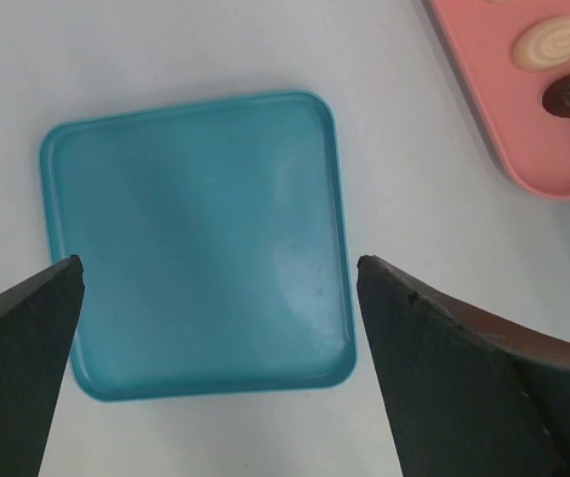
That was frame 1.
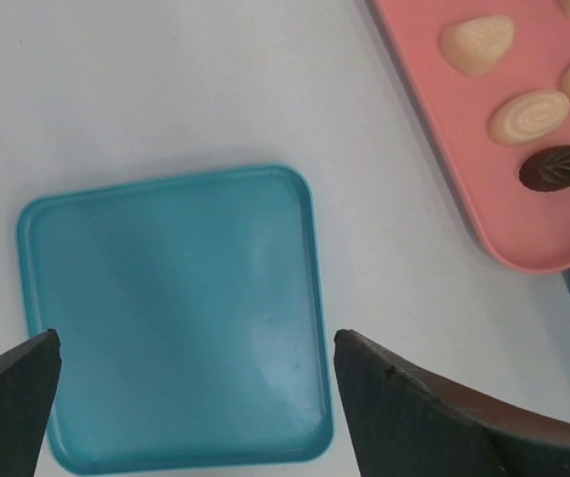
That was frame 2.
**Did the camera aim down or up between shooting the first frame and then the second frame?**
Up.

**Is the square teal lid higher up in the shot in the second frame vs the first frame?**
No.

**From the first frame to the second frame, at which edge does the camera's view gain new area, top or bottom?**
Top.

